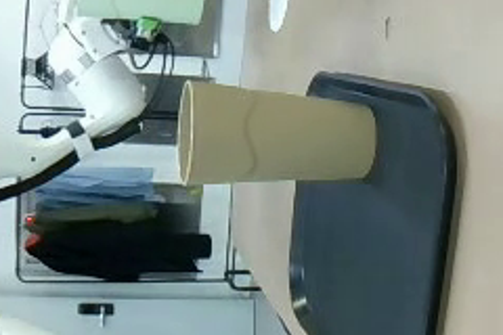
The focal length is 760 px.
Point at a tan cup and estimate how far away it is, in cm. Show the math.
Position in the image: (271, 132)
Edge pixels: (276, 93), (276, 181)
Span in the image = 181 - 93 = 88 px
Physical span ≈ 7.1 cm
Distance = focal length × physical span / span in the image = 760 × 7.1 / 88 = 61.3 cm
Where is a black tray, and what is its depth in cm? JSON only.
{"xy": [374, 248], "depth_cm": 62.3}
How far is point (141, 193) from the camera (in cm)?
433.9
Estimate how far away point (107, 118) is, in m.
1.136
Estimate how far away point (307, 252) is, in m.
0.799
